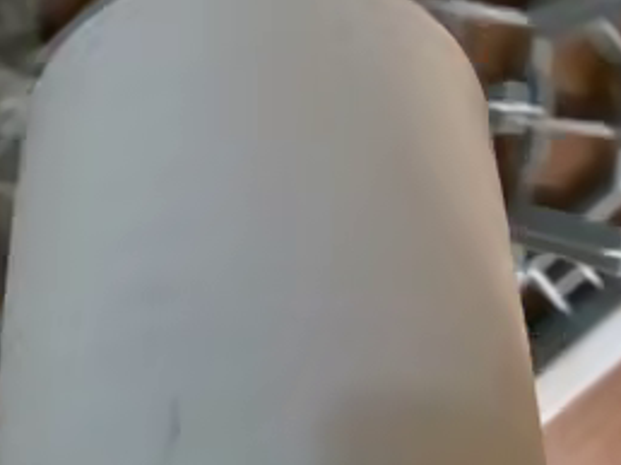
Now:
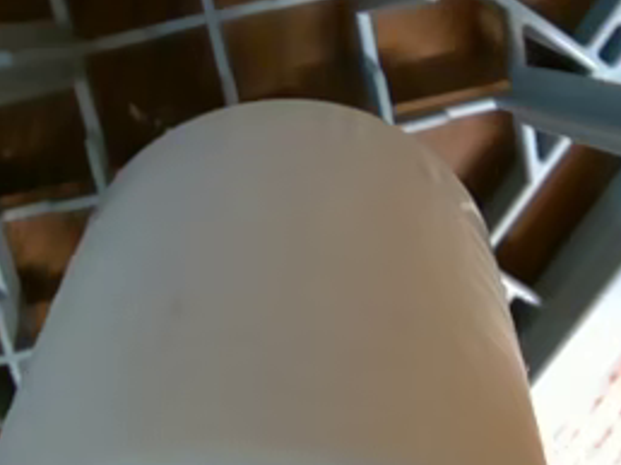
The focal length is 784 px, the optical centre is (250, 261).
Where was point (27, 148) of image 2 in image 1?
hidden
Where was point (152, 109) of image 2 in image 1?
hidden
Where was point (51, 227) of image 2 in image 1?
hidden
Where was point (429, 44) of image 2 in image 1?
[571, 82]
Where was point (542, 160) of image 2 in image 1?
out of view
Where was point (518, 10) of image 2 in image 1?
out of view
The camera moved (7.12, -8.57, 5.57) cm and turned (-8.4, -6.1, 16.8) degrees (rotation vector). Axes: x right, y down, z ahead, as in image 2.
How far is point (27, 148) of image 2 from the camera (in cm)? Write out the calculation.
Match in image 1: hidden, so can't triangulate
Depth by eye ~ 21.4 cm
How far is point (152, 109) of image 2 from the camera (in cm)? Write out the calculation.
Match in image 1: hidden, so can't triangulate
Depth by eye ~ 21.0 cm
